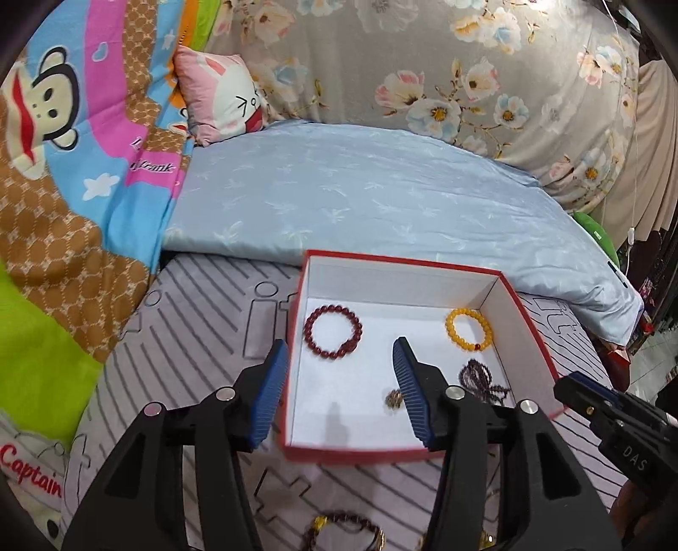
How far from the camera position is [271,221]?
1.100 feet

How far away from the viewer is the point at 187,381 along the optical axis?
0.620 ft

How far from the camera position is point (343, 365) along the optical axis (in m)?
0.23

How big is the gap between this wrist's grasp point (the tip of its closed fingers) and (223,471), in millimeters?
91

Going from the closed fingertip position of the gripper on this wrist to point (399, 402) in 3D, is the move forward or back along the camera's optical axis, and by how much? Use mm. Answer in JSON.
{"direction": "forward", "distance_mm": 69}

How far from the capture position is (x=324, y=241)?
317 millimetres

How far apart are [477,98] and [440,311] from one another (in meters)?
0.96

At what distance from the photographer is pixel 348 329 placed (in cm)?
26.1

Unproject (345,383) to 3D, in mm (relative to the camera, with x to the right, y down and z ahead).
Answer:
(6, 95, 216)

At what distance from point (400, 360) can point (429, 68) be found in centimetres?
103.3

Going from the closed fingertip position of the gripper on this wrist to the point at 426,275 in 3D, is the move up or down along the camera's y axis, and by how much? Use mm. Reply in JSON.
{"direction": "up", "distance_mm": 35}

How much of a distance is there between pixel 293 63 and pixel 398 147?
0.51m

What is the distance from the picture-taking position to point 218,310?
0.26m

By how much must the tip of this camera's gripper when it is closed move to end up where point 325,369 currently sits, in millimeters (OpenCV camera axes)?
(-12, 50, 94)

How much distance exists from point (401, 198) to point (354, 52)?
2.278 ft

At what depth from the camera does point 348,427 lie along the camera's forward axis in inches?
7.26

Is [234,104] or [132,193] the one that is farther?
[234,104]

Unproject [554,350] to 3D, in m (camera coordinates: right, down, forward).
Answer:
(0.298, 0.104, 0.257)

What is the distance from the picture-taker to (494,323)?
0.890ft

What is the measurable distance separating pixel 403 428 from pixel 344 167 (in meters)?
0.52

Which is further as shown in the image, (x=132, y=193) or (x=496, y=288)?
(x=132, y=193)

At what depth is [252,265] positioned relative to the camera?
31.6 cm

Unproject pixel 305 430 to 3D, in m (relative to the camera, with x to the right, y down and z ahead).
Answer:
(-0.026, 0.123, 0.179)

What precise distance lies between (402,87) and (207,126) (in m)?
0.70

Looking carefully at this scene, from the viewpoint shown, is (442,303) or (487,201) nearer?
(442,303)

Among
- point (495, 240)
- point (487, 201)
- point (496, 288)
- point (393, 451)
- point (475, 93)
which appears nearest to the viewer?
point (393, 451)

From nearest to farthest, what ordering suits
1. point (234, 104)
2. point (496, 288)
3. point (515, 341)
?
1. point (515, 341)
2. point (496, 288)
3. point (234, 104)
